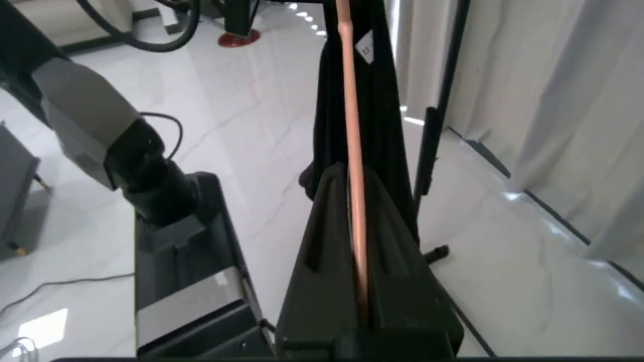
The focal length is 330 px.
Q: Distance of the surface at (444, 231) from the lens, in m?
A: I'd say 1.403 m.
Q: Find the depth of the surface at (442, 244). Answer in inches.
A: Maybe 53.6 in.
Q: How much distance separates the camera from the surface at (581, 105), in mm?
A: Approximately 1175 mm.
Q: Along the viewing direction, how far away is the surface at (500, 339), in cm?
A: Somewhere near 108.8 cm.
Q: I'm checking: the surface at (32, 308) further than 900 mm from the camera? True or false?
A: True
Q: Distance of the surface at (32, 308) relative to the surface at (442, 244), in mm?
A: I'd say 1738 mm.
